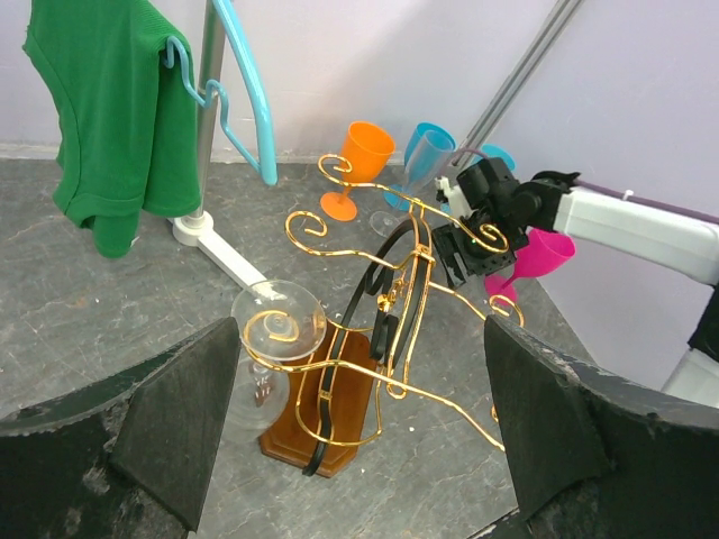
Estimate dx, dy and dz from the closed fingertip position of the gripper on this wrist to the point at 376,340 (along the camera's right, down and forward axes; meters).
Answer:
(0.012, 0.048, 0.259)

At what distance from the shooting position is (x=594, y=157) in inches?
34.17

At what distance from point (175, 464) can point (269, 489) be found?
46.3 cm

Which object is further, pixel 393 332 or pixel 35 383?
pixel 35 383

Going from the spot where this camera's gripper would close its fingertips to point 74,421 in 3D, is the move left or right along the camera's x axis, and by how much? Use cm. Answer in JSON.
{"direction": "left", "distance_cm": 4.3}

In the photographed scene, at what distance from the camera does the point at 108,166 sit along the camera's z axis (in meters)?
0.41

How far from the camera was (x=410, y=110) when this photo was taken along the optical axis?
0.93m

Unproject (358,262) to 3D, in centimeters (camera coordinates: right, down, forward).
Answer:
(-1.4, -1.2, 77.9)

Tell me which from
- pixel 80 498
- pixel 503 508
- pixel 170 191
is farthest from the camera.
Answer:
pixel 503 508

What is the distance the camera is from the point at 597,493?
7.6 cm

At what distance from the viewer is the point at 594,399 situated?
0.260ft

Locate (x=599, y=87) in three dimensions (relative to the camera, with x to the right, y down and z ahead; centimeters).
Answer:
(45.4, -35.5, 84.5)

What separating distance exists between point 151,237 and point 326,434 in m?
0.39

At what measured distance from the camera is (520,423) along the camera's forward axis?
0.11m

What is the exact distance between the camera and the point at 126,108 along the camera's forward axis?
36.1cm

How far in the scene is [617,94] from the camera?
819 millimetres

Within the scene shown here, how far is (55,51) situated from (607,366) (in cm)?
100.5

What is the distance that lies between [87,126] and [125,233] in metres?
0.12

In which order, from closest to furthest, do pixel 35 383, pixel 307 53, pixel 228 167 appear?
pixel 35 383, pixel 307 53, pixel 228 167

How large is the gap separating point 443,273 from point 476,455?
0.34m

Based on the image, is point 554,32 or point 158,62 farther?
point 554,32

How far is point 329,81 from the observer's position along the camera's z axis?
771 mm

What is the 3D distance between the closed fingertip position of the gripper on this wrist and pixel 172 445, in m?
0.07

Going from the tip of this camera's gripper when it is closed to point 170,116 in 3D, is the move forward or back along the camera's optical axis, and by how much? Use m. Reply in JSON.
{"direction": "forward", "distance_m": 0.219}

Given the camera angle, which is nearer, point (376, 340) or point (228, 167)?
point (376, 340)

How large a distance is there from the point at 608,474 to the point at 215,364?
0.324ft

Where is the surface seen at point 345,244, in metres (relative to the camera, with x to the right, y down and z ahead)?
(-0.038, -0.044, 0.794)
